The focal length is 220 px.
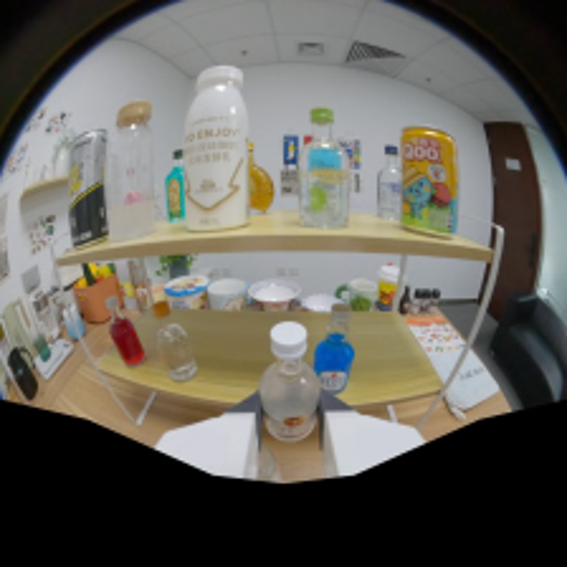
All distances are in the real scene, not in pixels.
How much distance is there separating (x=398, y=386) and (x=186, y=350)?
24.5 centimetres

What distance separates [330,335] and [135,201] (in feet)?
0.716

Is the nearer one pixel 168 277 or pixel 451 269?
pixel 168 277

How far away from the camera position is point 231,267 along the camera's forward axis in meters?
2.126

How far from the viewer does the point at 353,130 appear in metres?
1.540

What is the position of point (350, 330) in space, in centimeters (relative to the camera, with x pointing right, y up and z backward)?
(10.2, -6.9, -32.4)

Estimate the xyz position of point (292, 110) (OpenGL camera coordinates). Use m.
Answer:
(0.077, 1.557, -1.499)

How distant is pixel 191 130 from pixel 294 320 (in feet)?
0.993

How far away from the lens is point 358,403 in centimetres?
19.8

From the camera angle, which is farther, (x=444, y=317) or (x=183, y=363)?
(x=444, y=317)

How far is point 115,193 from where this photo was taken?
0.459 ft

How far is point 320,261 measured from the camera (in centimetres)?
205.7

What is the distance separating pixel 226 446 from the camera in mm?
63

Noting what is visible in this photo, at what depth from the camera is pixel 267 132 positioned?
160.5cm

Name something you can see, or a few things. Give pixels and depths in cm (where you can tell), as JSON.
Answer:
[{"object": "green-capped bottle", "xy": [325, 170], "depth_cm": 13.6}, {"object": "tall white bottle", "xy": [216, 150], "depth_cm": 12.8}, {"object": "red bottle", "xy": [125, 340], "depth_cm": 21.8}, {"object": "small clear bottle", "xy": [178, 350]}, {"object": "yellow can", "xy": [429, 180], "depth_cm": 12.6}, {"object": "small blue bottle", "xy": [335, 360], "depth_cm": 19.4}]

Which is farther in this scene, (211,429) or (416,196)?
(416,196)

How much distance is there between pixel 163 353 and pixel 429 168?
0.994 ft

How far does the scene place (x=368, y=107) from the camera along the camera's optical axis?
1.419 meters
